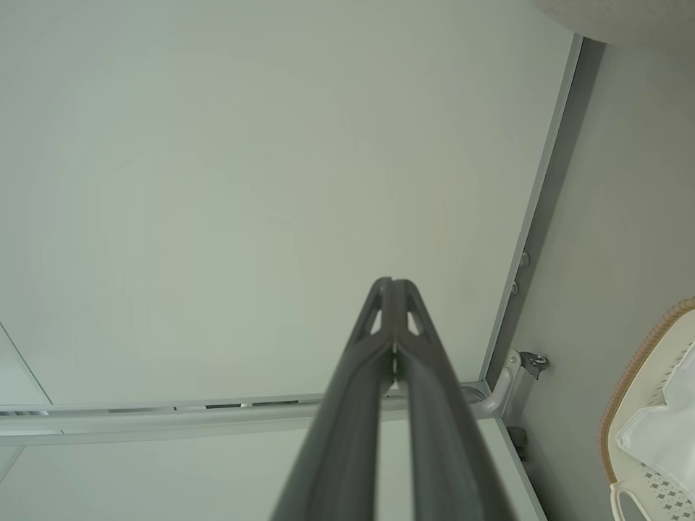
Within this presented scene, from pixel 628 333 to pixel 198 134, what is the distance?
2.688 feet

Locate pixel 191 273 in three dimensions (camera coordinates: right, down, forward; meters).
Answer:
(-0.329, 0.027, 0.787)

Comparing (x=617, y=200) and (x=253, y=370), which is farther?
(x=253, y=370)

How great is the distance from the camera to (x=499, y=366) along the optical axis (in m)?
1.00

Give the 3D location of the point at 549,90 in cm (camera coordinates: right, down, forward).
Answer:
(37.0, -31.2, 61.3)

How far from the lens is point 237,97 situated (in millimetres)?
622

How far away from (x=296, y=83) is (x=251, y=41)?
0.297ft

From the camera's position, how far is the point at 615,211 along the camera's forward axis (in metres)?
0.58

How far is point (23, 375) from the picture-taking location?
0.86 m

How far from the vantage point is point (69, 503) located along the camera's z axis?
71.6cm

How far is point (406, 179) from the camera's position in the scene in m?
0.70

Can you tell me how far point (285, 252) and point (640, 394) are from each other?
2.112ft

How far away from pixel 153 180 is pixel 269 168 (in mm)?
213

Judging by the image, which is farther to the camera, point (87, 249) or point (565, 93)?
point (87, 249)

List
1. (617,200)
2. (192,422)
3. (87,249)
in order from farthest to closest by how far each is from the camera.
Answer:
(192,422) > (87,249) > (617,200)

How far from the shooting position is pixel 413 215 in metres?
0.74

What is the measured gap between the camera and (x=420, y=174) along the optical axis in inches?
27.34

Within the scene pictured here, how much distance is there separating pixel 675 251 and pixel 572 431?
0.45 m

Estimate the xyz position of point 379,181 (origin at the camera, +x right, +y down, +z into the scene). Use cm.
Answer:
(6.5, -15.7, 70.2)

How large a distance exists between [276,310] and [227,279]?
0.13 meters

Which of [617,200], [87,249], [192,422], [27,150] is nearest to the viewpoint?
[617,200]

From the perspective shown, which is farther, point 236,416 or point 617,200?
point 236,416

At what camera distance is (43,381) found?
0.94 metres
